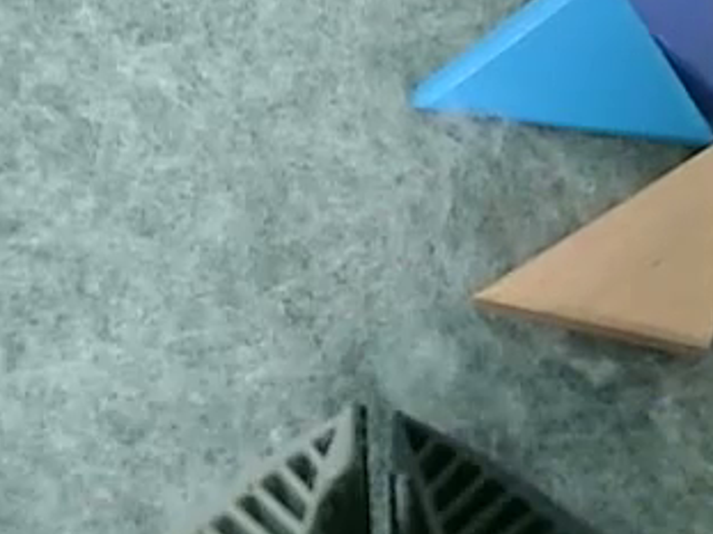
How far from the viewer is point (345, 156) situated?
6.12 inches

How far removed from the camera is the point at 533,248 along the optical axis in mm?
152

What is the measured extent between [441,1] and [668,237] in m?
0.050

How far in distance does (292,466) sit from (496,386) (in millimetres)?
39

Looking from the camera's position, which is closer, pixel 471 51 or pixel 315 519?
pixel 315 519

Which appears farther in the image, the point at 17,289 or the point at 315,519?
the point at 17,289

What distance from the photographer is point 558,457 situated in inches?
5.76

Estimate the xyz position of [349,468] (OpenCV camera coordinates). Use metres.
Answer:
(-0.001, 0.023, 0.118)

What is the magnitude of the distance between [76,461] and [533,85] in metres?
0.084

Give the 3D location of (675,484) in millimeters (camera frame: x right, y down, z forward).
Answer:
(46, 32, 146)

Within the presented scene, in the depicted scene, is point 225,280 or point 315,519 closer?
point 315,519

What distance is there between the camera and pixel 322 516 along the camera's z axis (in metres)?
0.109

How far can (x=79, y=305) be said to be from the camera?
0.496ft

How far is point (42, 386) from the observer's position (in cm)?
14.9

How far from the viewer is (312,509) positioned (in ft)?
0.357

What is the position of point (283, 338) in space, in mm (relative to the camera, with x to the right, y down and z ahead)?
(-10, 10, 149)

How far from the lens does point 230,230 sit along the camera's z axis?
0.153 metres

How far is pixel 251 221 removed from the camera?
0.503 ft

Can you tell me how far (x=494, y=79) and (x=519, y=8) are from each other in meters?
0.016
